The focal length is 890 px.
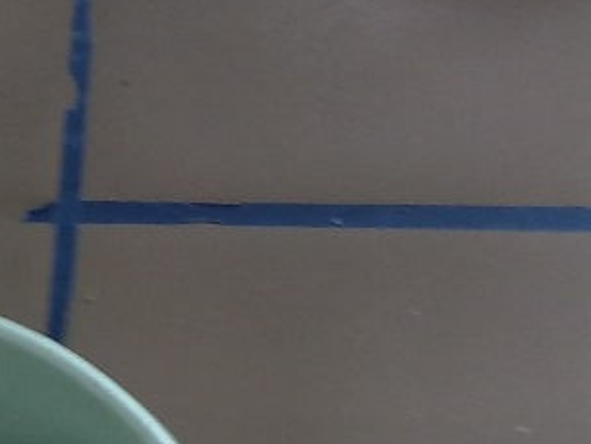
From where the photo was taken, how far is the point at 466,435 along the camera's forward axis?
359mm

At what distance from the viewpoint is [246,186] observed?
1.227 feet

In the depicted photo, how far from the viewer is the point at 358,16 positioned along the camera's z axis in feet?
1.263

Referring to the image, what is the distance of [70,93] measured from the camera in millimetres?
380

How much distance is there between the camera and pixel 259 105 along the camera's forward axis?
14.93 inches

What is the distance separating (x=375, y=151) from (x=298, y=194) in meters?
0.036

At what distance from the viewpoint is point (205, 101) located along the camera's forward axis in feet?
1.246

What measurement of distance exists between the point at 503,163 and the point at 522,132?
1.5 centimetres

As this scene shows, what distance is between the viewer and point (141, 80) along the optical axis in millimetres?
381

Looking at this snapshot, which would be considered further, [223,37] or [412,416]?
[223,37]

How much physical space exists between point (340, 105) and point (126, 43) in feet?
0.318

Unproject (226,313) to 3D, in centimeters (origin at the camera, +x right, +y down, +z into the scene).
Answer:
(-2.8, 3.8, 36.6)

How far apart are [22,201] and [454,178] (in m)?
0.182

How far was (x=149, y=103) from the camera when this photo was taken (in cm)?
38.0

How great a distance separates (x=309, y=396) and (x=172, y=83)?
14.3cm

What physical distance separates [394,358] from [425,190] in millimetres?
69

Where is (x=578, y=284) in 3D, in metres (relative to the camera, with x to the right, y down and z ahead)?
(0.111, 0.025, 0.368)

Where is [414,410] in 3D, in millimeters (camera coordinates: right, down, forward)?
(46, 74, 360)

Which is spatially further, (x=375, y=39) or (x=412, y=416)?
(x=375, y=39)

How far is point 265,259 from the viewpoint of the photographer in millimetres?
369
